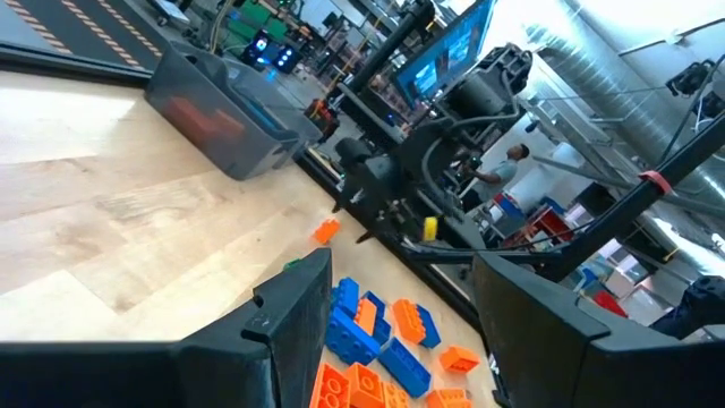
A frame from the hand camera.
Q: From this vantage point, how far off is point (347, 159)?
A: 0.52 meters
Q: What is the depth value of point (256, 326)?
A: 0.06 meters
Q: Compare the depth of point (192, 117) and point (497, 224). Which is farther?
A: point (497, 224)
Q: Say the depth of point (697, 218).
A: 4.36 meters
Q: Along the viewing direction, how far away is point (562, 57)?
A: 4.47 meters
